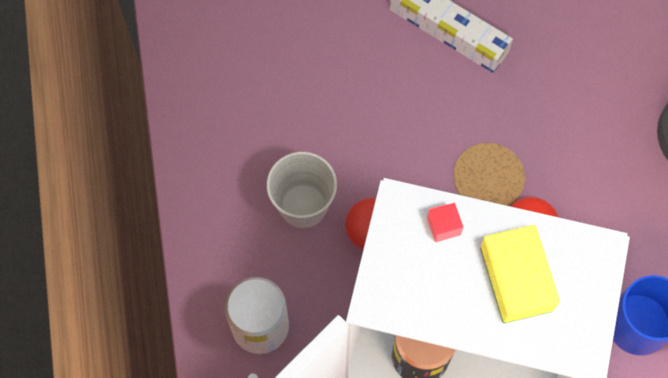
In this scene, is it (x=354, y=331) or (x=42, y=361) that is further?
(x=42, y=361)

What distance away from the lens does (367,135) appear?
5.268 feet

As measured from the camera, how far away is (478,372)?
1.489m

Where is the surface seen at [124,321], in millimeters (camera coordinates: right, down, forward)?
(-293, 185, 1629)

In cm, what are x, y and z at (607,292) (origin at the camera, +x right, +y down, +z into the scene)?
(28.5, 10.8, 121.5)

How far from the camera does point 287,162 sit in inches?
59.60

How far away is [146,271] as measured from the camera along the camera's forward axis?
1.993 metres

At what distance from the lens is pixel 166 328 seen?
85.45 inches

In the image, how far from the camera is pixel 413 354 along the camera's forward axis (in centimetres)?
138.6

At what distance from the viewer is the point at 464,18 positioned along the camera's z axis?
1.618 meters

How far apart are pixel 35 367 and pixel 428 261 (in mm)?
1314

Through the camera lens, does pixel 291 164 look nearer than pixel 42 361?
Yes

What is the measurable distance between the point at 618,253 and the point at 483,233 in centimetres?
14.3

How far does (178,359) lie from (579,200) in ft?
1.881

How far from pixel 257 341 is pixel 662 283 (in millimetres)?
508

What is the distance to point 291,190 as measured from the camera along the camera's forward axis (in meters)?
1.574

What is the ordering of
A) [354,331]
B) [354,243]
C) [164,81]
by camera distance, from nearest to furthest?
[354,331] < [354,243] < [164,81]
